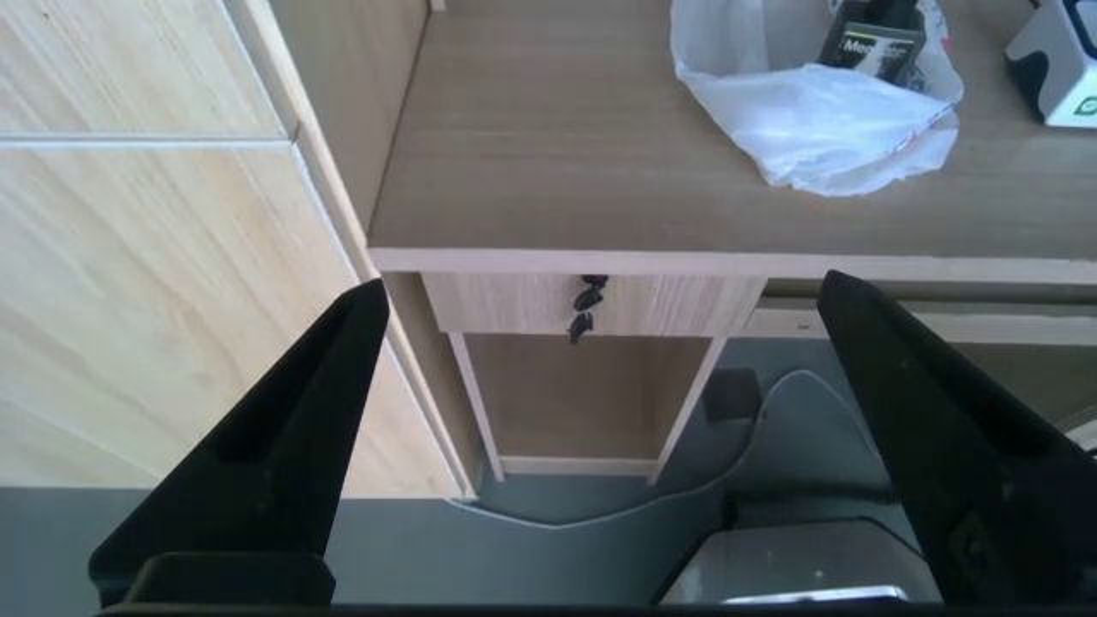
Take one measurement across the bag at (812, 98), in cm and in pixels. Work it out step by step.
Actual size ≈ 18.7 cm
Opposite edges: (696, 98), (960, 98)
Size in the image = 960 - 696 = 264 px
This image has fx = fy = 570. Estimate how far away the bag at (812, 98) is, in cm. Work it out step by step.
Depth = focal length * actual size / size in the image = 570 * 18.7 / 264 = 40.4 cm
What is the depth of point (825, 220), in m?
0.427
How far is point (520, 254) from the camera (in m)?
0.416
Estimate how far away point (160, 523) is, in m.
0.072
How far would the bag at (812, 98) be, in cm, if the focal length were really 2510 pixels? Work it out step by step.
Depth = focal length * actual size / size in the image = 2510 * 18.7 / 264 = 177.8 cm
